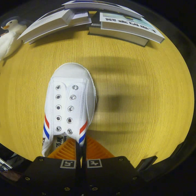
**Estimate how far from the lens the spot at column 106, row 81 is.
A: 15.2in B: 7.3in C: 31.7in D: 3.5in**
B: 7.3in

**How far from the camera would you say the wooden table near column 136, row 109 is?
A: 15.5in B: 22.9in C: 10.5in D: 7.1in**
D: 7.1in

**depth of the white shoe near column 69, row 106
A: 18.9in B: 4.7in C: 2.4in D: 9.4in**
B: 4.7in

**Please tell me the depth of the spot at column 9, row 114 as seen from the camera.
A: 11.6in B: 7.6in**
B: 7.6in

